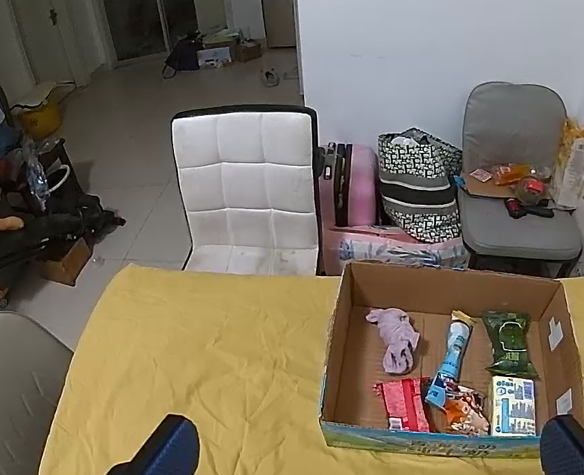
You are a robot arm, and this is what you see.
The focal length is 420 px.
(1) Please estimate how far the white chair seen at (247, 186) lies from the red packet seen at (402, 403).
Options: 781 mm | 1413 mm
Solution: 781 mm
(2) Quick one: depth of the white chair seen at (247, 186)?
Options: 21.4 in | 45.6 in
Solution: 45.6 in
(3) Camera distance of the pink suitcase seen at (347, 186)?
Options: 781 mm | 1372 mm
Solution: 1372 mm
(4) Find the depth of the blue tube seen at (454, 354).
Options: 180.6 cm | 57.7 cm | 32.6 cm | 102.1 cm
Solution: 57.7 cm
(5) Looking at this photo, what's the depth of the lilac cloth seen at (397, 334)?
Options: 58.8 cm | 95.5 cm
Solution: 58.8 cm
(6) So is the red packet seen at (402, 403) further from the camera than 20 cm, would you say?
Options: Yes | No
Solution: Yes
